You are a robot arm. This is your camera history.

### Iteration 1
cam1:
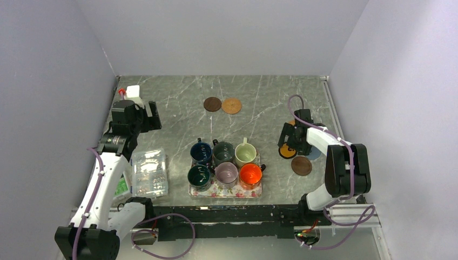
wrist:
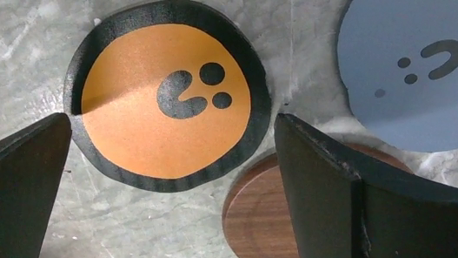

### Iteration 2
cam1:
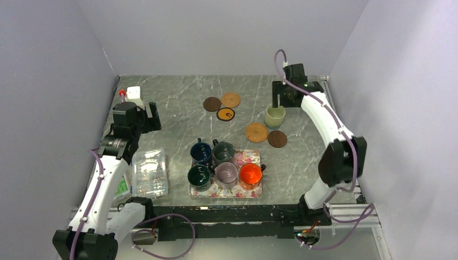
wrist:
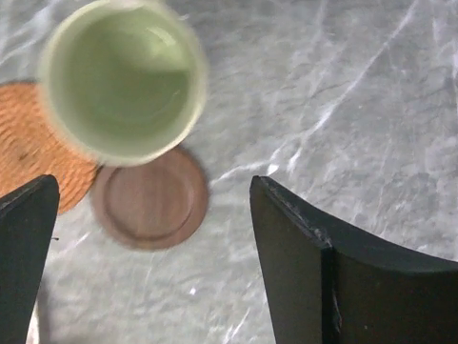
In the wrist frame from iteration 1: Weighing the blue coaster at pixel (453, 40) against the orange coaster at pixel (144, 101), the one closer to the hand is the orange coaster.
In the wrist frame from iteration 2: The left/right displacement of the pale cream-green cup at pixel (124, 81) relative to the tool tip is 1 inch to the left.
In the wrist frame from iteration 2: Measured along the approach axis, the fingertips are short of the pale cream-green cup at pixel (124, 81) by 6 inches.
